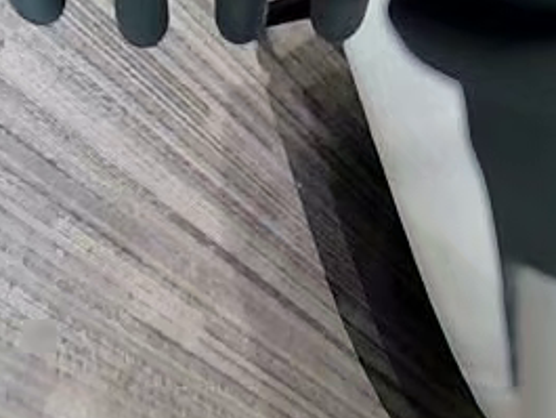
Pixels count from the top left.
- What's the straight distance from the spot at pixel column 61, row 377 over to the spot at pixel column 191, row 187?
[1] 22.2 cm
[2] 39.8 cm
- [1] 22.2 cm
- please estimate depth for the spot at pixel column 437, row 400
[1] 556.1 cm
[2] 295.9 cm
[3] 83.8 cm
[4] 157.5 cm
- [3] 83.8 cm
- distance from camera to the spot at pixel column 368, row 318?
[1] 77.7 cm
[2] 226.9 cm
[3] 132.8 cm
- [1] 77.7 cm
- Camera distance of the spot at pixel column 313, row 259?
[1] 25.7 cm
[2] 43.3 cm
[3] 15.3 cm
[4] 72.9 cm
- [4] 72.9 cm
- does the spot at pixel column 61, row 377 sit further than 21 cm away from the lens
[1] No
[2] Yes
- [2] Yes
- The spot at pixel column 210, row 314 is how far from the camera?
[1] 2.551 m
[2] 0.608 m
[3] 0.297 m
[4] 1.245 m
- [2] 0.608 m
